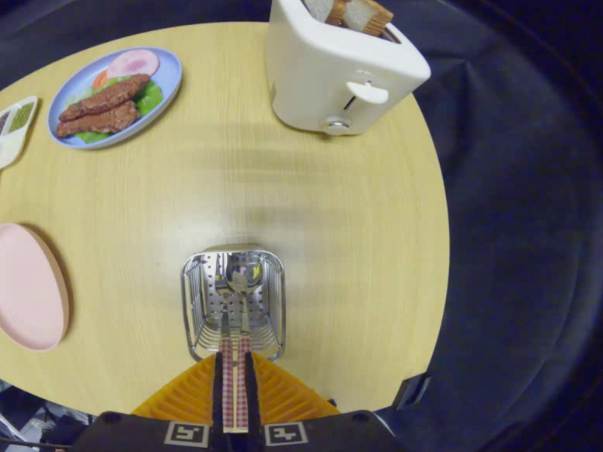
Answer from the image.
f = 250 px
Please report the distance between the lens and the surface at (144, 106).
22.9 cm

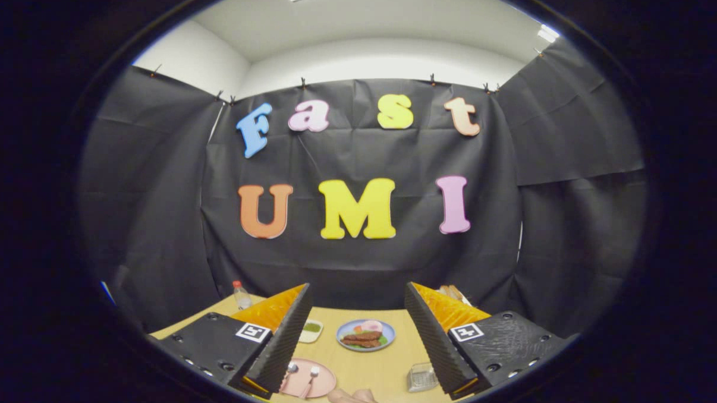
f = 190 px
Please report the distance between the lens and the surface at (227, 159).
96.4 cm

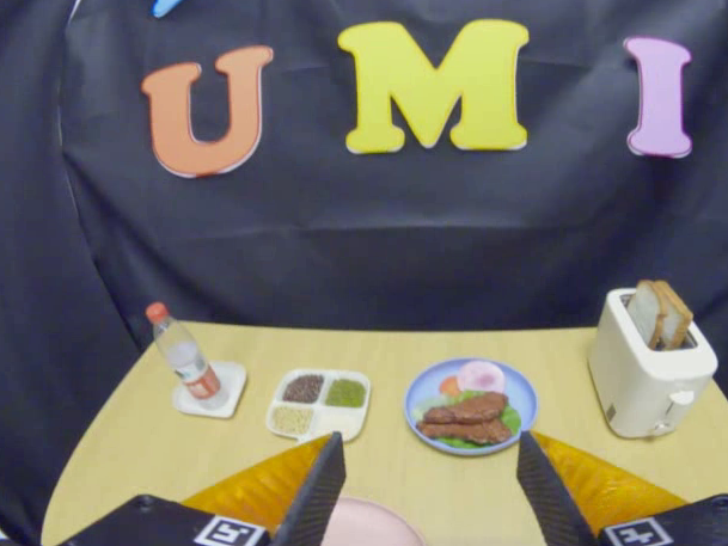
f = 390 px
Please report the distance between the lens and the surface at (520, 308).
79.2 cm

